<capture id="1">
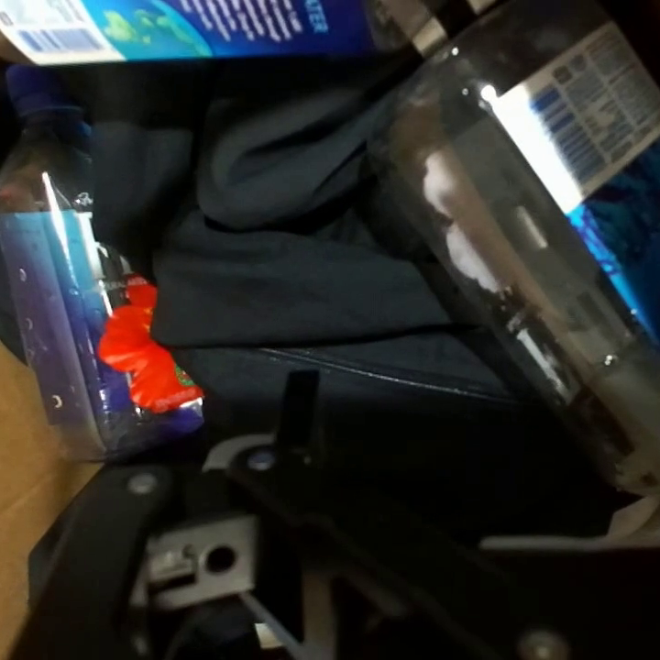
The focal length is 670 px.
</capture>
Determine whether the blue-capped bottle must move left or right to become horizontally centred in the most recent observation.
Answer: right
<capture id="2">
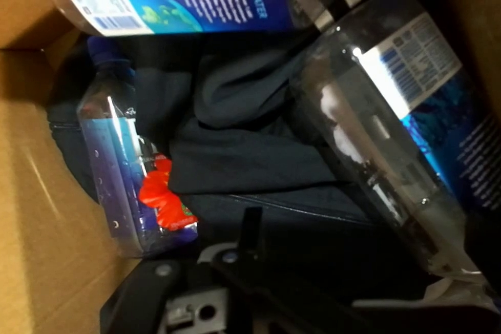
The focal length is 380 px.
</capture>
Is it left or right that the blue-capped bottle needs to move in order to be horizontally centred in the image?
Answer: right
